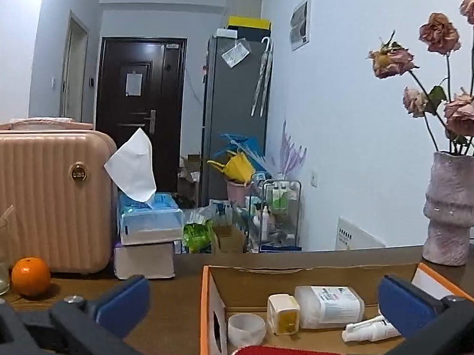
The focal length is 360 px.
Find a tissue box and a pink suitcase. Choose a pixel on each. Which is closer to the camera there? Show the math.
Tissue box: pixel (156, 221), depth ≈ 53.9 cm
Pink suitcase: pixel (58, 186), depth ≈ 48.3 cm
Comparison: 48.3 < 53.9
Closer: pink suitcase
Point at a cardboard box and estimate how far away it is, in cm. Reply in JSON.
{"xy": [231, 290], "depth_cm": 47.4}
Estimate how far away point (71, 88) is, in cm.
349.8
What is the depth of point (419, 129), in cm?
114.2
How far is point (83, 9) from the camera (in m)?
3.223
